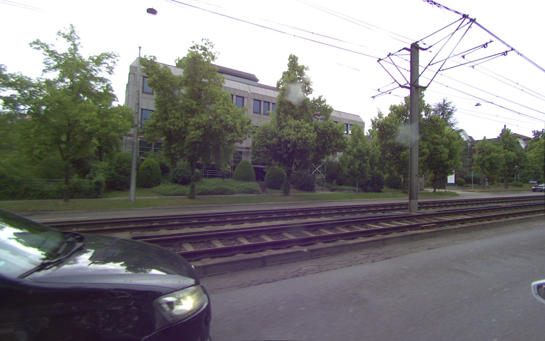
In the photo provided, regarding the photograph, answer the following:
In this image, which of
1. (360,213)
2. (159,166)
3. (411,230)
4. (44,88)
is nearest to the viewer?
(411,230)

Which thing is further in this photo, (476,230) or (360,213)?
(360,213)

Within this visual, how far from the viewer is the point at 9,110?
15275mm

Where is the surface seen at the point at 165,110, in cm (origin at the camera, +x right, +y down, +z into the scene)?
(-699, -384, 1785)

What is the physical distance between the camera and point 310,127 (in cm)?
2103

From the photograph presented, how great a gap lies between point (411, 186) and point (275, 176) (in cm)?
1848

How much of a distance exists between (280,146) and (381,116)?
14.2 meters

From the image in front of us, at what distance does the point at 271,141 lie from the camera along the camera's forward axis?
2260 cm

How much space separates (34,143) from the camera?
45.6 ft

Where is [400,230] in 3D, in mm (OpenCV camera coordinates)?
(3081, 1365, 6823)

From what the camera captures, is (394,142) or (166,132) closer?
(166,132)

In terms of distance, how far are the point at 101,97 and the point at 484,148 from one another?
50.7 m

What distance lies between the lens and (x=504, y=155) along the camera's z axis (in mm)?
43714

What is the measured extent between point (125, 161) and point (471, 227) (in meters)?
23.6

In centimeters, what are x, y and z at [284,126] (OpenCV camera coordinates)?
(81, -347, 2199)

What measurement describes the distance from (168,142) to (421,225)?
1602cm

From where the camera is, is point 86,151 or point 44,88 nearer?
point 44,88

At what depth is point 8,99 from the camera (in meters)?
13.8

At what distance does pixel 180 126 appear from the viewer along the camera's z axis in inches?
688

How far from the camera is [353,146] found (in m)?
27.7

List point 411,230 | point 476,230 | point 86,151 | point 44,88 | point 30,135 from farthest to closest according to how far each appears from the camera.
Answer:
point 86,151, point 30,135, point 44,88, point 476,230, point 411,230

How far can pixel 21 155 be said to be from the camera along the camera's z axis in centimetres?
1599

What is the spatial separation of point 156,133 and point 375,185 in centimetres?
2729
